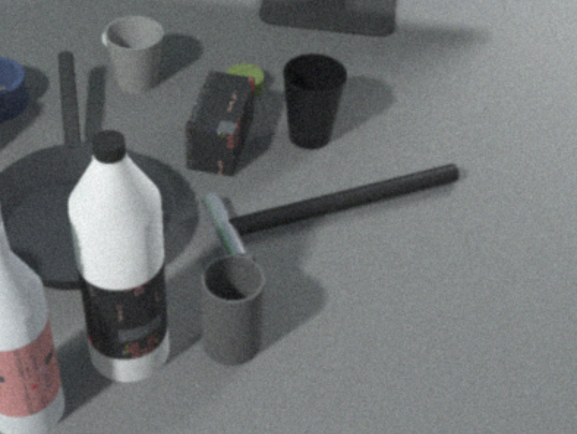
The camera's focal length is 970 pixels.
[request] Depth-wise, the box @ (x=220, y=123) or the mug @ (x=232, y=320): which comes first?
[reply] mug
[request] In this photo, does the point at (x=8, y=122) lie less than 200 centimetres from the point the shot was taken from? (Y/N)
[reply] Y
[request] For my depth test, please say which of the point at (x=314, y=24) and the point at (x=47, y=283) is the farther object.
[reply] point at (x=314, y=24)
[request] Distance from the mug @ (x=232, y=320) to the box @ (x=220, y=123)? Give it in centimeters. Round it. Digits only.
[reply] 33
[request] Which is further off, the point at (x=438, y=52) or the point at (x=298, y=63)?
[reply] point at (x=438, y=52)
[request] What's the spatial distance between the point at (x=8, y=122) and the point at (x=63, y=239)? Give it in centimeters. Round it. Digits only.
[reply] 25
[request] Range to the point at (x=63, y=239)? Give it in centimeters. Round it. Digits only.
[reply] 120
